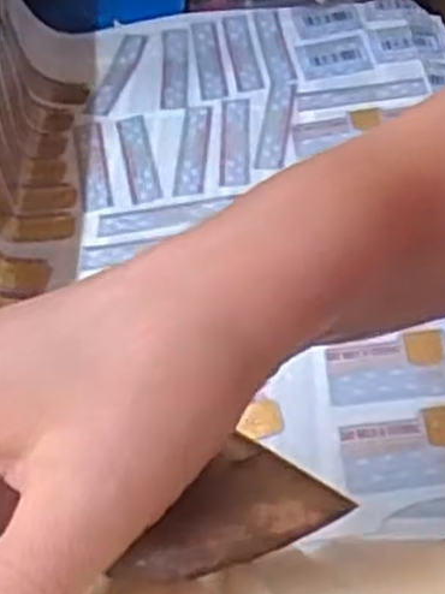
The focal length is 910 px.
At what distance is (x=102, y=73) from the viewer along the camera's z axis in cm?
63.9

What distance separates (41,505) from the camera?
20.3 centimetres

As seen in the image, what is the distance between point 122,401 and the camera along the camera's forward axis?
20.9 centimetres

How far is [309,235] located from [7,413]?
8.6 centimetres

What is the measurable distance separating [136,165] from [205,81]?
9.0 cm

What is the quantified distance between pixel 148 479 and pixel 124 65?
0.478 meters

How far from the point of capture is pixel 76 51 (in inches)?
25.85

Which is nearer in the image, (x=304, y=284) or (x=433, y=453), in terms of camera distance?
(x=304, y=284)

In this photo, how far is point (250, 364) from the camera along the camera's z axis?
22.3cm

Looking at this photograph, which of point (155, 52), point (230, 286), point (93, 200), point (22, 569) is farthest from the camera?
point (155, 52)

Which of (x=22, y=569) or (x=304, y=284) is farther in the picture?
(x=304, y=284)

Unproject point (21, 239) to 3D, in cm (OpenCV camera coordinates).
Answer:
(-11.4, -3.4, 53.0)

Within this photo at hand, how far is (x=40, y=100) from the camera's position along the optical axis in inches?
24.16

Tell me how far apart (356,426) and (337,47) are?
31.2cm

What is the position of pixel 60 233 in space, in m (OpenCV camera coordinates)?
(-0.093, -0.037, 0.534)

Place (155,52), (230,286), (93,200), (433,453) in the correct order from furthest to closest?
1. (155,52)
2. (93,200)
3. (433,453)
4. (230,286)

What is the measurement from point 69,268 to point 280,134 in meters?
0.155

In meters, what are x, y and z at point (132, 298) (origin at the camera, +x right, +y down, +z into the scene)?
(-0.021, 0.000, 0.224)

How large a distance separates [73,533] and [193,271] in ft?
0.214

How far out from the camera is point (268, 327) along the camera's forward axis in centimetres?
22.6

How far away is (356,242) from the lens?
0.804 feet

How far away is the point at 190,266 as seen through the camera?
22.9 centimetres
